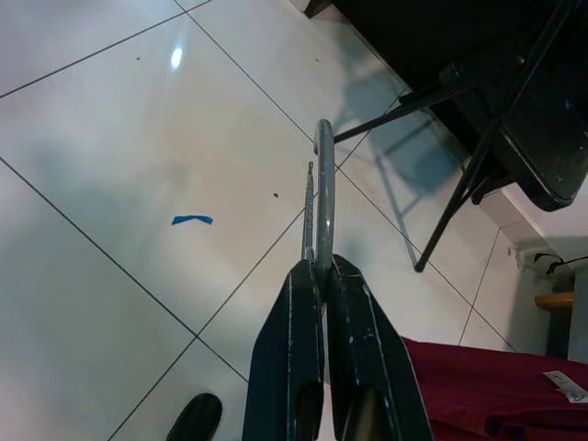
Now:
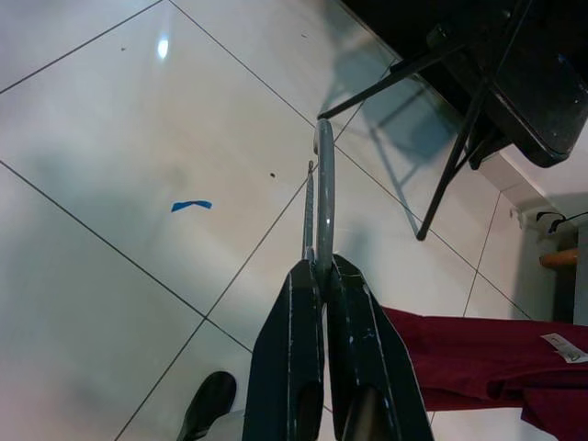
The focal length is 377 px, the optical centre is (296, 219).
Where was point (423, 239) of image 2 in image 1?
[421, 270]
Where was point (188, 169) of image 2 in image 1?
[192, 183]
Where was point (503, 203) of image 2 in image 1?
[501, 240]
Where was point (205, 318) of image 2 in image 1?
[196, 336]
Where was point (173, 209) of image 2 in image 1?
[173, 223]
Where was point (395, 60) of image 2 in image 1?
[404, 90]
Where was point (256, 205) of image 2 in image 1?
[257, 224]
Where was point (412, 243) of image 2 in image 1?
[410, 273]
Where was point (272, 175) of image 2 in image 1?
[275, 195]
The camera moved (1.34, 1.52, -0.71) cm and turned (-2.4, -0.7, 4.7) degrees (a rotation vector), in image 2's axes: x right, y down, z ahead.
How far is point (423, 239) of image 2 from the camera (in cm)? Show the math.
In image 1: (421, 270)
Lens distortion: small
With the camera's turn undone = (421, 270) rotated by (2.4, 0.7, -4.7) degrees = (429, 244)
Disparity in x = 429 - 423 = 6 px, too small to triangulate
Estimated depth: about 101.9 cm
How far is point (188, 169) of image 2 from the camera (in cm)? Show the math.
In image 1: (192, 183)
Lens distortion: small
With the camera's turn undone = (192, 183) rotated by (2.4, 0.7, -4.7) degrees = (193, 176)
Disparity in y = 176 - 169 = 7 px, too small to triangulate
Estimated depth: about 81.4 cm
